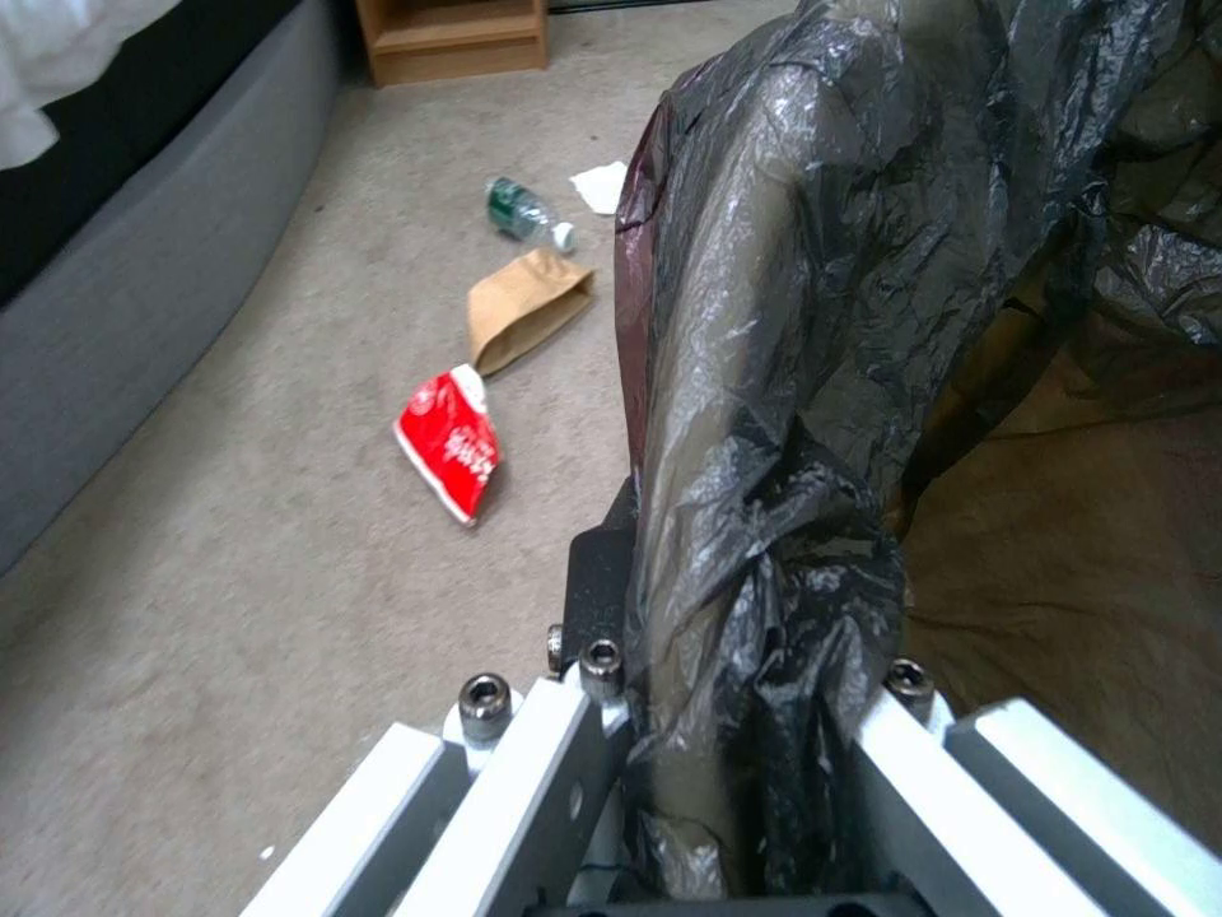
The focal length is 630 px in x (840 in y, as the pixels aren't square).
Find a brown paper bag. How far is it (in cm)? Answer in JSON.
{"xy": [522, 306], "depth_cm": 76.5}
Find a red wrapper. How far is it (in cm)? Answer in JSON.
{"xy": [449, 438], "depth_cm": 66.9}
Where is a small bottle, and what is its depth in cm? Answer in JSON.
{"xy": [522, 210], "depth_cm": 93.9}
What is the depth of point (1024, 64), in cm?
12.5
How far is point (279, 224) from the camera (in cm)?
93.9
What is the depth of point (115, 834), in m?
0.50
